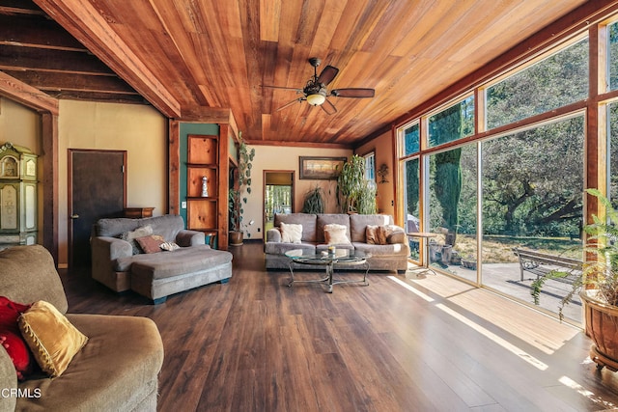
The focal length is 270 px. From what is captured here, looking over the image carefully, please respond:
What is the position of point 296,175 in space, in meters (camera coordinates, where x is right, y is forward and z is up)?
(-0.34, 7.66, 0.88)

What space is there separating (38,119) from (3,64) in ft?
3.80

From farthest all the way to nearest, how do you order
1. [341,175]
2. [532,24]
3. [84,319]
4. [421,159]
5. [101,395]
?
[341,175] → [421,159] → [532,24] → [84,319] → [101,395]

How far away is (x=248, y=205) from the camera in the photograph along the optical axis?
7.45 m

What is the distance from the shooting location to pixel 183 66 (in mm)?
3393

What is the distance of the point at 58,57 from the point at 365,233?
516 cm

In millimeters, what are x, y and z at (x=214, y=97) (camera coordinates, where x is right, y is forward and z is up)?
(-1563, 4469, 1795)

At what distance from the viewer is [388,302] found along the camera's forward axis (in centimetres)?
310

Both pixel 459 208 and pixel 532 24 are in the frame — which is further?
pixel 459 208

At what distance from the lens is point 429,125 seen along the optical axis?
4.71 meters

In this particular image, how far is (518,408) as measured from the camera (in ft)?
4.94

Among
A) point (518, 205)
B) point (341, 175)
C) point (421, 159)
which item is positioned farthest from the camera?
point (341, 175)

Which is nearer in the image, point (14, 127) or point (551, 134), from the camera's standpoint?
point (551, 134)

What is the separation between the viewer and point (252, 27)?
260cm

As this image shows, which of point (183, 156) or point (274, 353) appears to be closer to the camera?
point (274, 353)

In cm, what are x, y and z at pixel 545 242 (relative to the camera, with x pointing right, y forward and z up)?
(249, 284, -39)

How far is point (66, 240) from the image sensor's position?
174 inches

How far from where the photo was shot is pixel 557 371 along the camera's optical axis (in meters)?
1.83

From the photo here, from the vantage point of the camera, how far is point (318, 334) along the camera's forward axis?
233 cm

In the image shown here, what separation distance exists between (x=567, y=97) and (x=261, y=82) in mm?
3479

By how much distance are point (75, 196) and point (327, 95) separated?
4.43 metres

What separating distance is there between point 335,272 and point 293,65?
10.2 feet

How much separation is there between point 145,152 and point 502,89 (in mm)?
5459
